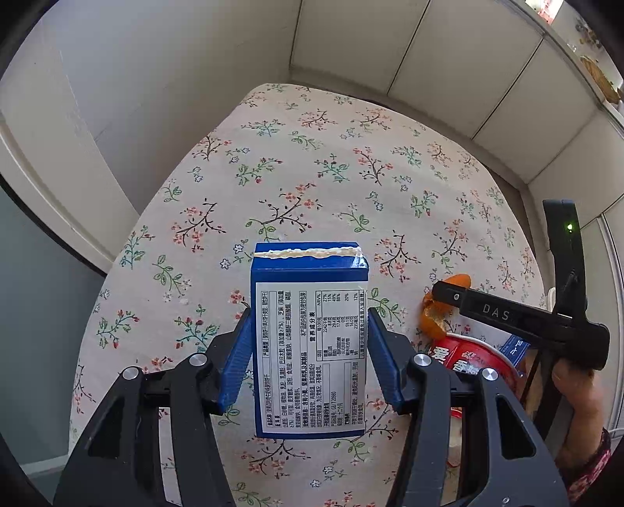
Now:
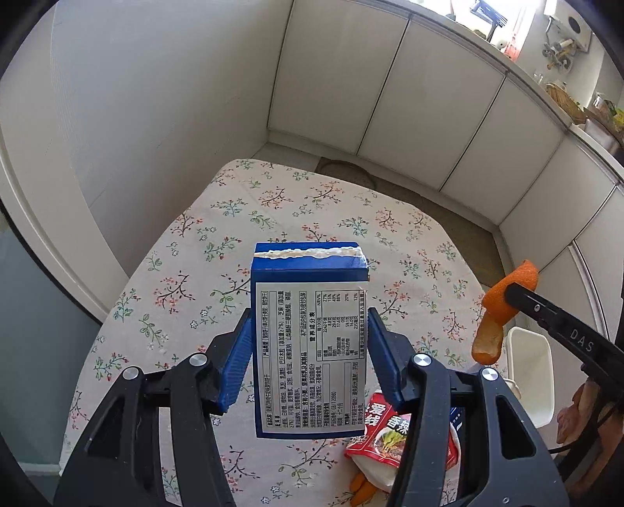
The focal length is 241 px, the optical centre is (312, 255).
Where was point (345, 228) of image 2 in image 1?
[399, 156]
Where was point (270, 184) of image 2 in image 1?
[310, 106]
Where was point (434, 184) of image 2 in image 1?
[466, 132]
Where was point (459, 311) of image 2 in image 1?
[510, 261]
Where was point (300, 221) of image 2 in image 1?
[349, 144]
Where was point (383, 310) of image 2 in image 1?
[445, 251]
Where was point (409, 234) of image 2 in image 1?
[461, 173]
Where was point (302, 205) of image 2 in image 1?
[350, 128]
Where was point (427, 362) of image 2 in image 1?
on the gripper
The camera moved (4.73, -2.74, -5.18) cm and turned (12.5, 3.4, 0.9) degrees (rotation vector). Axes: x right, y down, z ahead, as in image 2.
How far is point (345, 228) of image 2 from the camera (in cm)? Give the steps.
In image 1: (399, 156)
Lens distortion: too large to triangulate
Estimated depth ≈ 38.0 cm
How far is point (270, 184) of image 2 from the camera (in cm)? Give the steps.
In image 1: (310, 106)
Lens distortion: too large to triangulate
Estimated depth ≈ 41.3 cm
